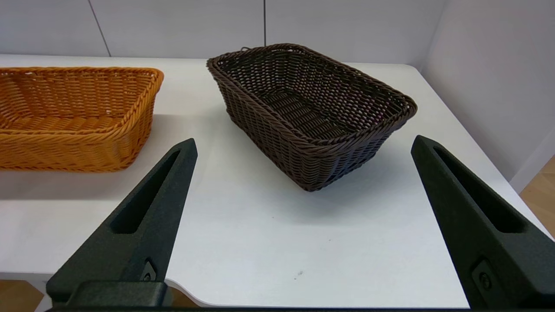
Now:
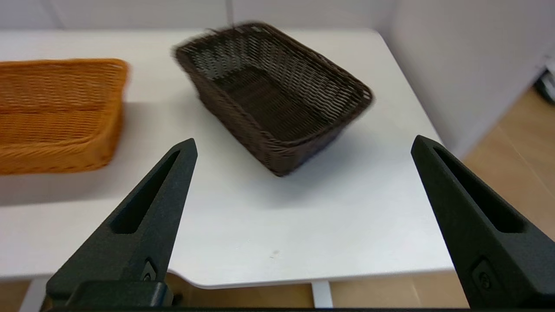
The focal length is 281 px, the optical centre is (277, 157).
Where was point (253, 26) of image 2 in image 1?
[289, 49]
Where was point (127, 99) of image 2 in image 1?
[158, 112]
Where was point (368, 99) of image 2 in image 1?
[409, 107]
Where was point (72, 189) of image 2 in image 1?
[86, 187]
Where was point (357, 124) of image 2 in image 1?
[397, 143]
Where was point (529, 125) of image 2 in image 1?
out of view
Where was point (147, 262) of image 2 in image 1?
on the gripper
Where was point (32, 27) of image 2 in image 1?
[88, 54]
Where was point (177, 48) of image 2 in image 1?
[210, 60]
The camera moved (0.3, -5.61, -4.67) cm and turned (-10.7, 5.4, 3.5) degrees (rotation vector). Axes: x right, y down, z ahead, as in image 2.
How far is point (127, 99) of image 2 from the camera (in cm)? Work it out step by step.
Match in image 1: (158, 112)
Lens distortion: small
Without the rotation = (158, 112) rotated by (10.7, -5.4, -3.5) degrees = (114, 61)
Parallax in y = 61 - 99 = -38 px
Pixels from centre = 61 - 157 = -96 px
Depth = (focal length · move down - pixels from centre · move ahead) / parallax = (281 · (-5.61) - (-96) · (-4.67)) / (-38) = (-1576.41 - 448.32) / (-38) = -2024.73 / (-38) = 53.3 cm
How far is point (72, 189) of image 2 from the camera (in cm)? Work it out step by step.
Match in image 1: (86, 187)
Lens distortion: small
Without the rotation = (86, 187) rotated by (10.7, -5.4, -3.5) degrees = (47, 148)
Parallax in y = 148 - 189 = -41 px
Pixels from centre = 148 - 157 = -9 px
Depth = (focal length · move down - pixels from centre · move ahead) / parallax = (281 · (-5.61) - (-9) · (-4.67)) / (-41) = (-1576.41 - 42.03) / (-41) = -1618.44 / (-41) = 39.5 cm
